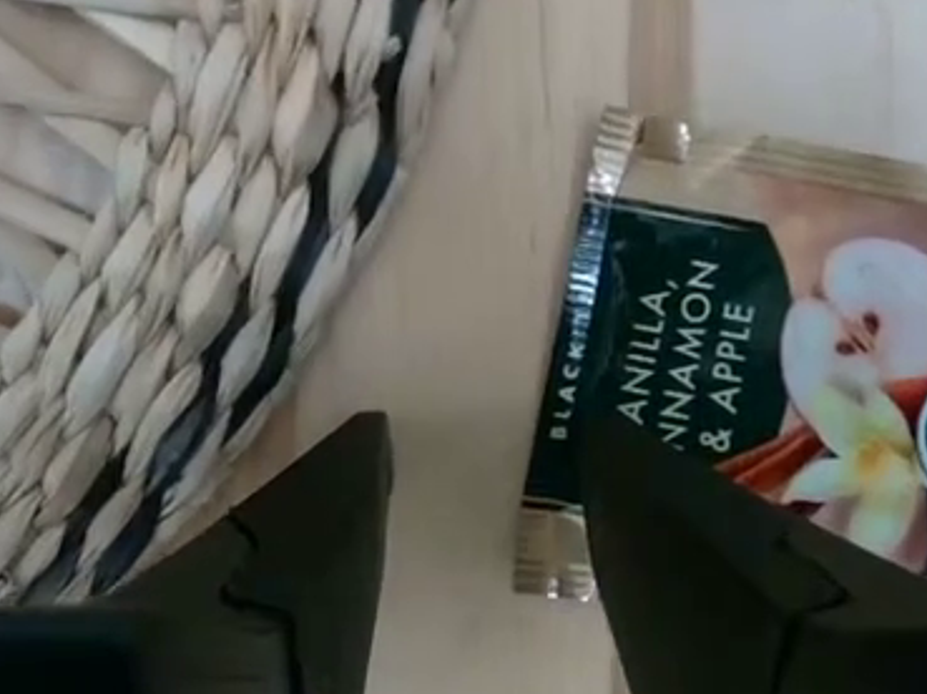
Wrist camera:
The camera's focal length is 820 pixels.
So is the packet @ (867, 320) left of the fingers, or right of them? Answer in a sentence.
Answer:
With the gripper as reference, the packet @ (867, 320) sits to the right.
